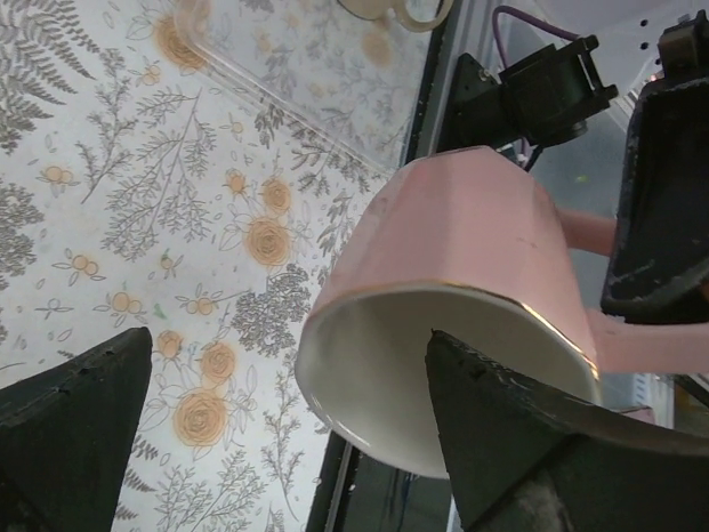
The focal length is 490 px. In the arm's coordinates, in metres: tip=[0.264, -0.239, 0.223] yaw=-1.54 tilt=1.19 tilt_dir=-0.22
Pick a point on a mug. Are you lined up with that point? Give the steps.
Mug: pixel (457, 257)
Going straight down, the gripper lands at: (117, 371)
Gap right in the image ≈ 0.021 m
Gap up in the image ≈ 0.017 m
Image right, in the arm's axes = (cos(yaw), sin(yaw)) = (cos(-1.54), sin(-1.54)) = (0.031, -1.000)
Image up, in the arm's axes = (-sin(yaw), cos(yaw)) = (1.000, 0.031)
Move = gap right × image right + gap up × image up = 0.021 × (0.031, -1.000) + 0.017 × (1.000, 0.031) = (0.018, -0.020) m
Goal = tip + move = (0.264, -0.239) + (0.018, -0.020) = (0.282, -0.259) m
Distance to move = √(0.018² + (-0.020)²) = 0.027 m
Lined up (within 0.02 m)? 0.027 ≥ 0.02, so no
